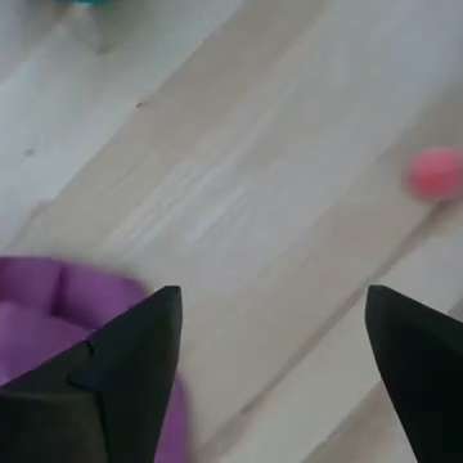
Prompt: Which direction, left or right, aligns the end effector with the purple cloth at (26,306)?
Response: left

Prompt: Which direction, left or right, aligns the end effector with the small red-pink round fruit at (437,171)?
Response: right

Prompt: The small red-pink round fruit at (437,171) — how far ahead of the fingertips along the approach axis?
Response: 13.7 centimeters

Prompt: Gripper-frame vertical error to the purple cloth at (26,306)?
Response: 6.3 centimeters down

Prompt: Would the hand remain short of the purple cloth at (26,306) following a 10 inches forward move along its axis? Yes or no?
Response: no

